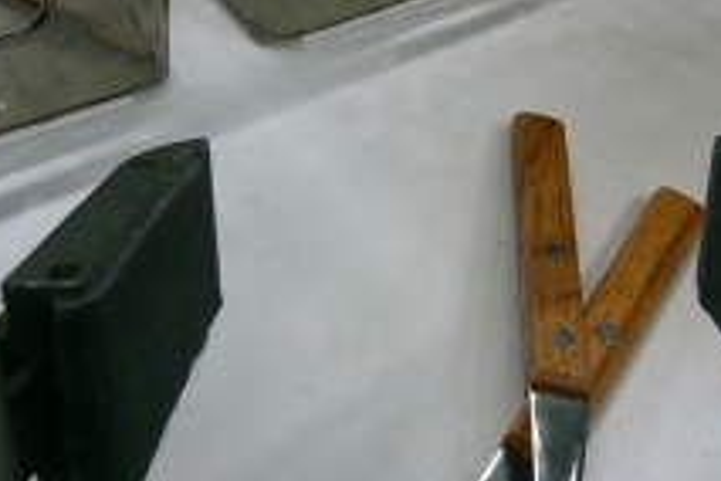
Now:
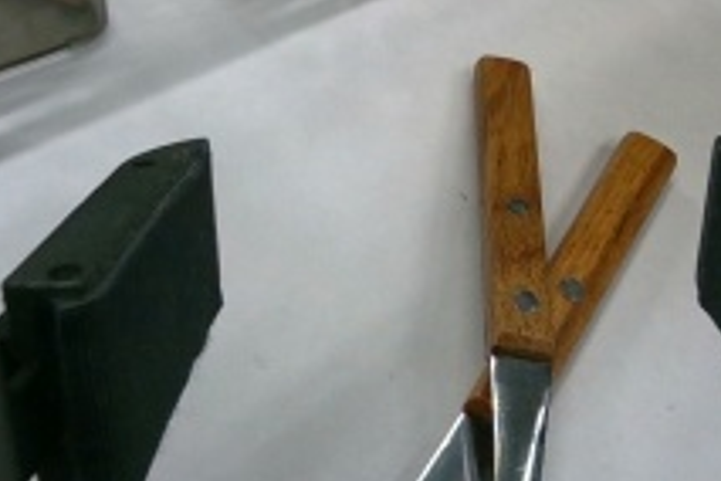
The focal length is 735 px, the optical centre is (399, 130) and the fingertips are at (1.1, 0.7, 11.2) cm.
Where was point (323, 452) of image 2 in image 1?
out of view
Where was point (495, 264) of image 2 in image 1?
[533, 304]
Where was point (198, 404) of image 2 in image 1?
[238, 428]
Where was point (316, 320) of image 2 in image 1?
[359, 354]
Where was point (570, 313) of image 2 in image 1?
[605, 356]
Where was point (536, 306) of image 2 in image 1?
[573, 344]
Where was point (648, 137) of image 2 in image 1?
[677, 191]
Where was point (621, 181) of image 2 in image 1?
[653, 233]
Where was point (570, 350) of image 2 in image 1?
[606, 392]
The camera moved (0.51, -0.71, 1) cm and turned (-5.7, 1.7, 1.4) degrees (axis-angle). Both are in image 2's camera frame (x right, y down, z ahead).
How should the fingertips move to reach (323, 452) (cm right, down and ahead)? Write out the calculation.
In image 1: out of view, so can't triangulate
Depth: about 14.1 cm
Right of the camera = (x - centre x) * depth / focal length = (323 - 399) * 14.1 / 735 = -1.5 cm
Down from the camera = (y - centre y) * depth / focal length = (452 - 130) * 14.1 / 735 = 6.2 cm
Offset = (right, down, depth) - fingertips = (-1.5, 6.2, 14.1) - (1.1, 0.7, 11.2) = (-2.6, 5.5, 2.9) cm
Between the fingers? no
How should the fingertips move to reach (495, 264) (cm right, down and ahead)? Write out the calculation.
In image 1: (533, 304)
Lens distortion: small
Corrected for the turn = (533, 304) rotated by (5.7, -1.7, -1.4) degrees = (512, 225)
Parallax in y = 225 - 264 = -39 px
Pixels from centre = 225 - 130 = 95 px
Depth = (focal length * move down - pixels from centre * move ahead) / parallax = (735 * (-0.71) - 95 * 1) / (-39) = (-521.85 - 95) / (-39) = -616.85 / (-39) = 15.8 cm
Right of the camera = (x - centre x) * depth / focal length = (495 - 399) * 15.8 / 735 = 2.1 cm
Down from the camera = (y - centre y) * depth / focal length = (264 - 130) * 15.8 / 735 = 2.9 cm
Offset = (right, down, depth) - fingertips = (2.1, 2.9, 15.8) - (1.1, 0.7, 11.2) = (1.0, 2.2, 4.6) cm
Between the fingers? no
